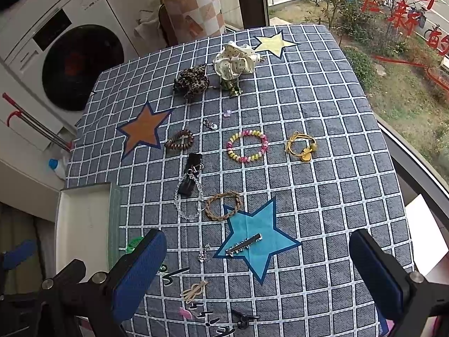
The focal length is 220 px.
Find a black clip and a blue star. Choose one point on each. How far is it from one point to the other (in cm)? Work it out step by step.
Black clip: at (193, 166), depth ≈ 38.6 cm
Blue star: at (245, 225), depth ≈ 34.1 cm
Gap in the image plane ≈ 13.7 cm
Depth gap = 38.6 - 34.1 = 4.5 cm
Total distance = √(gap in the image plane² + depth gap²) = √(13.7² + 4.5²) = 14.4 cm
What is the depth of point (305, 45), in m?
0.496
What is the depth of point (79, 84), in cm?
80.6
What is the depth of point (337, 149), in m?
0.375
